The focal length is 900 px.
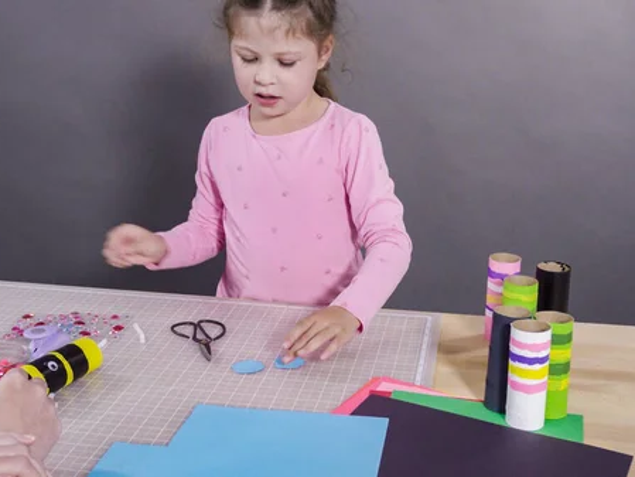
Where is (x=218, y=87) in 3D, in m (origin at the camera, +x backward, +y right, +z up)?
(-2.45, -0.27, 0.41)

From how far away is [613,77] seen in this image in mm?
2283

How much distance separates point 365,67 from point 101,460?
161cm

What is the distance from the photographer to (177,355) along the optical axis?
4.01 feet

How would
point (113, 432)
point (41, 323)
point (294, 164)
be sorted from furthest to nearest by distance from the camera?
1. point (294, 164)
2. point (41, 323)
3. point (113, 432)

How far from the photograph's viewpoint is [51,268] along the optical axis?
2703 millimetres

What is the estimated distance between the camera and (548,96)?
2.32 m

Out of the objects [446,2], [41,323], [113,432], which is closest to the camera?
[113,432]

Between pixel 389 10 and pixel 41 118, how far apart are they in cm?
104

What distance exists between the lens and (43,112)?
2.59m

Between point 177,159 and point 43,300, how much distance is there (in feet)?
3.78

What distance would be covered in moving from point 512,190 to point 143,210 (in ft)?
3.38

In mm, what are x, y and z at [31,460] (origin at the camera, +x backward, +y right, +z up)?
(-839, -265, -206)

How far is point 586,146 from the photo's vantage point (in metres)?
2.33

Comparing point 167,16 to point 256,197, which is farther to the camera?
point 167,16

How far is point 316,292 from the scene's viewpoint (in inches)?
66.0

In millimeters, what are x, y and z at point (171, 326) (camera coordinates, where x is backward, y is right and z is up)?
(-1316, -212, -128)

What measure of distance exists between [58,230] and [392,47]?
3.66 feet

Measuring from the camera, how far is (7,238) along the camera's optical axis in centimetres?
272

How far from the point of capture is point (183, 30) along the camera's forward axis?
2.44 metres

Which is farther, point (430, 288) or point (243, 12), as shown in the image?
point (430, 288)

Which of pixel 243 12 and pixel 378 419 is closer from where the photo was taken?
pixel 378 419

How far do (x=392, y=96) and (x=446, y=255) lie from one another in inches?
18.0
